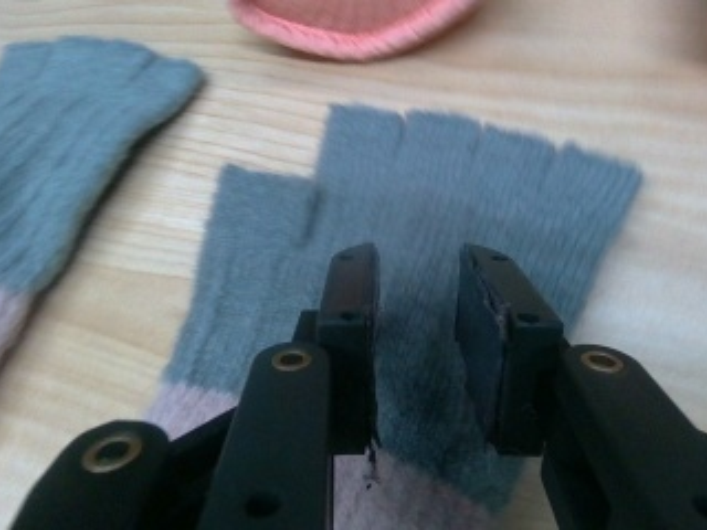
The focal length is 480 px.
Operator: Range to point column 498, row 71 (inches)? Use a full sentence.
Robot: Measured from the camera, point column 498, row 71 is 6.5 inches away.
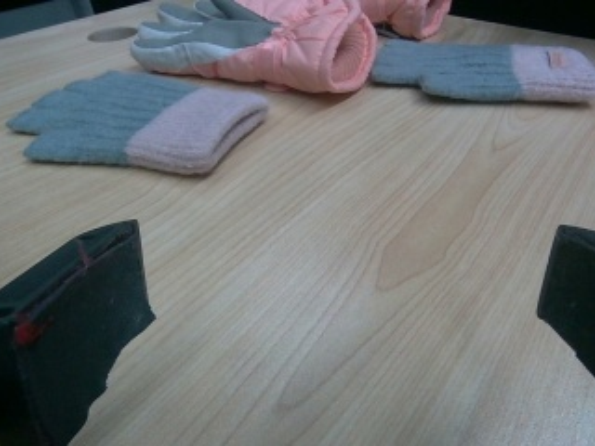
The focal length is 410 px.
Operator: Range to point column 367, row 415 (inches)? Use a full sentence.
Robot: Measured from the camera, point column 367, row 415 is 4.8 inches away.
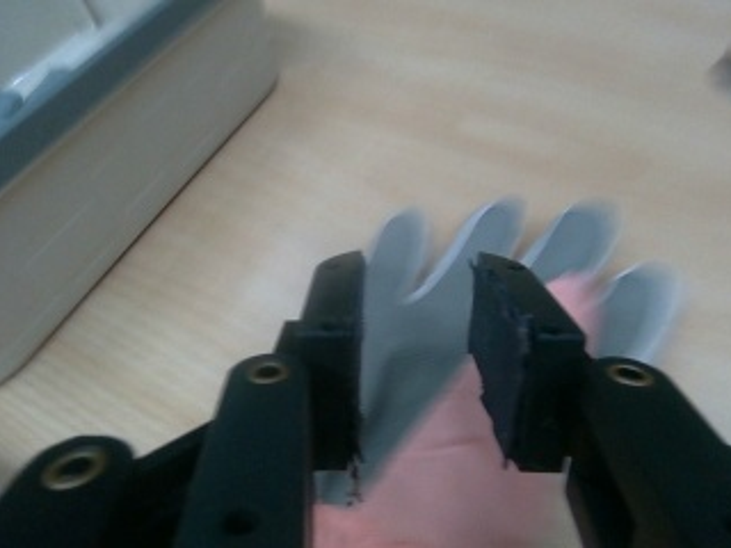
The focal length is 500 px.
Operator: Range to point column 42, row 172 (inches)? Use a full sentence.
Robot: Measured from the camera, point column 42, row 172 is 7.4 inches away.
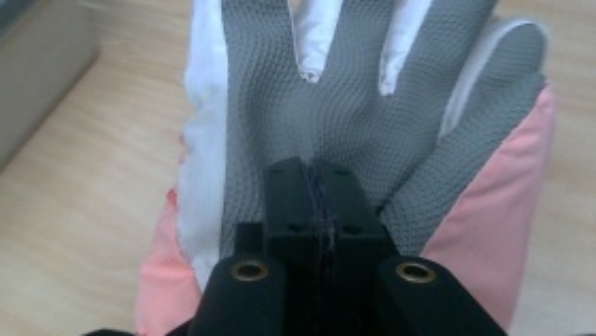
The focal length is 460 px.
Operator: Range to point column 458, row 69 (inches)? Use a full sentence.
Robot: Measured from the camera, point column 458, row 69 is 6.3 inches away.
